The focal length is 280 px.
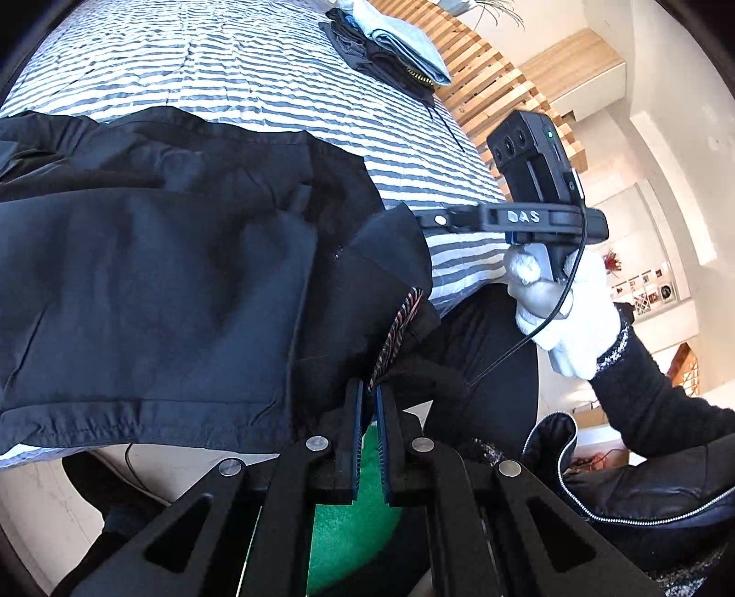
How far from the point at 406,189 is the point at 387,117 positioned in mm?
198

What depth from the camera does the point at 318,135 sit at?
1.003ft

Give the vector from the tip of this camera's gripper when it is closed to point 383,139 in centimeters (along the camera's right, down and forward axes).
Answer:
(2.2, -32.2, 26.9)

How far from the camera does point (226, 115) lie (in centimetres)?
23.0

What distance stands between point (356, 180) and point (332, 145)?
0.062 meters

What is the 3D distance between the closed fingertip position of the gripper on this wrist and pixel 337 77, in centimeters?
55.8

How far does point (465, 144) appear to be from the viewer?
2.282 feet

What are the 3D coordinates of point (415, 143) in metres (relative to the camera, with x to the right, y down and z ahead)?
(0.089, -0.334, 0.474)

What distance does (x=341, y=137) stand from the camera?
0.334 meters

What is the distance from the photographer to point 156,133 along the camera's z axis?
0.172 meters

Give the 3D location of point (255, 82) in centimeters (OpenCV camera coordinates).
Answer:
(-15.8, -32.0, 26.9)

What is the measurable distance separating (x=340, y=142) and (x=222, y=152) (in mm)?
168

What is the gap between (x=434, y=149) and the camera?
52.0 cm

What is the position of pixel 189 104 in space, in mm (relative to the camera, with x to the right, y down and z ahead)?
(-202, -237, 203)

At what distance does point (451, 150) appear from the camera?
0.587m

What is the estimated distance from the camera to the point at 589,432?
8.294 ft

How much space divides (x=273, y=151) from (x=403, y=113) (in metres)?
0.394

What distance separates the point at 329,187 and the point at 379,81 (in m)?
0.471

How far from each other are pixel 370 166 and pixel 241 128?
7.09 inches

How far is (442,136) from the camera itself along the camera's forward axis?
588mm
